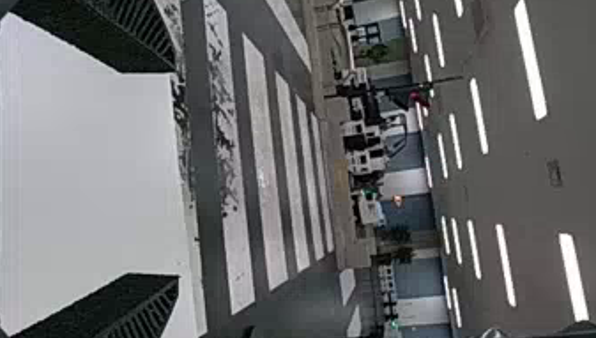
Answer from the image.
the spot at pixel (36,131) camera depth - 40.1 centimetres
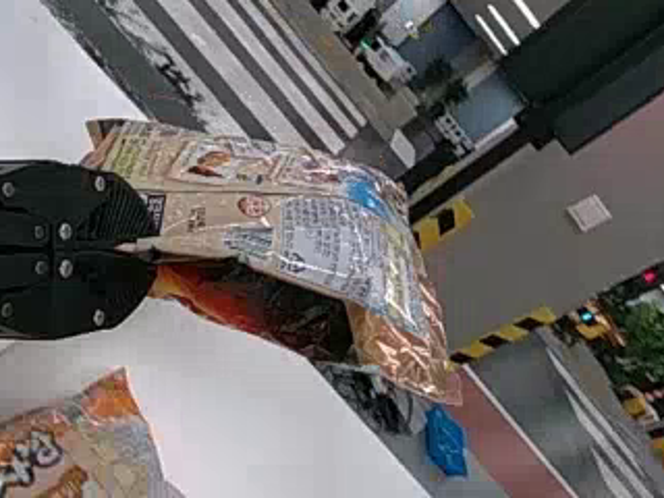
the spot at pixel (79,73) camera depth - 45.7 centimetres
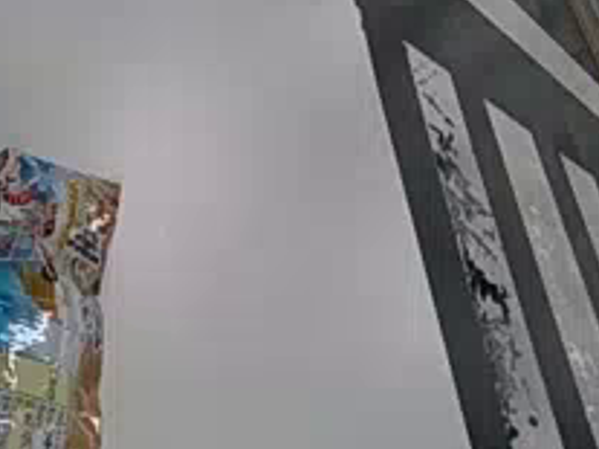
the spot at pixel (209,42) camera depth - 40.1 centimetres
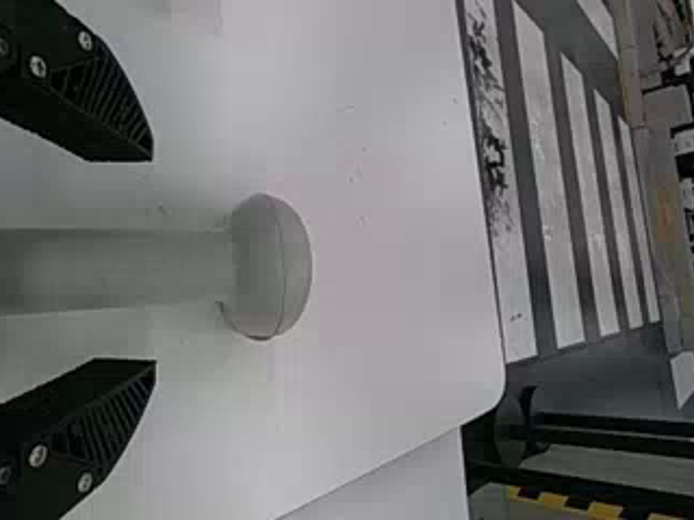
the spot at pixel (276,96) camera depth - 31.3 centimetres
